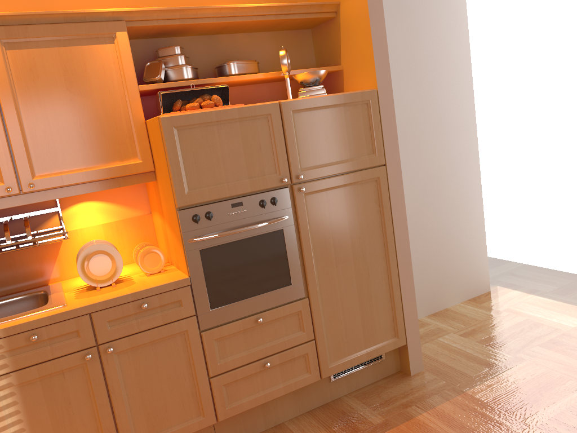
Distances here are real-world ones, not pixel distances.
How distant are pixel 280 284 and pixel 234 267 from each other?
273 mm

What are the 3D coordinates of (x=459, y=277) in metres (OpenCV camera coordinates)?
(1.35, 0.48, 3.95)

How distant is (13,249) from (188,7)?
1411 mm

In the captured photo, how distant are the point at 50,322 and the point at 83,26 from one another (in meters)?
1.32

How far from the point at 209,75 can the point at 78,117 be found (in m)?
0.86

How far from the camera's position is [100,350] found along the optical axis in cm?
217

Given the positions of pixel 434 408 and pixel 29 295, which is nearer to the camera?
pixel 29 295

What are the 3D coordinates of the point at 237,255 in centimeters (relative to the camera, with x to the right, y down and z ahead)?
(-25, 19, 243)

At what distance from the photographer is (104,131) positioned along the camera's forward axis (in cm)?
236

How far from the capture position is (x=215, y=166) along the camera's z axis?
2340 millimetres

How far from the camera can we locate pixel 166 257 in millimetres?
2703

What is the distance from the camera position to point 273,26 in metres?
2.91

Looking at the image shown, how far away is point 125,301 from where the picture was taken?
220 centimetres

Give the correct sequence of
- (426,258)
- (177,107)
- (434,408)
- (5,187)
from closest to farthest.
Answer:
(5,187) < (177,107) < (434,408) < (426,258)

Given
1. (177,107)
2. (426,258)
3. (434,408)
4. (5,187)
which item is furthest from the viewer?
(426,258)

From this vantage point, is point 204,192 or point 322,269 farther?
point 322,269

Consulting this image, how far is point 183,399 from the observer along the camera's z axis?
7.78ft

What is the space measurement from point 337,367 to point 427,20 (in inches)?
98.0

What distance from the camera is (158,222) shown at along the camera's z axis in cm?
269

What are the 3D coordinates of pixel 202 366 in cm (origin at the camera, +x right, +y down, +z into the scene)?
(-41, 72, 239)

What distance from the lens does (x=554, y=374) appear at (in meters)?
2.79

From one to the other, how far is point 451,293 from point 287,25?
2.37m
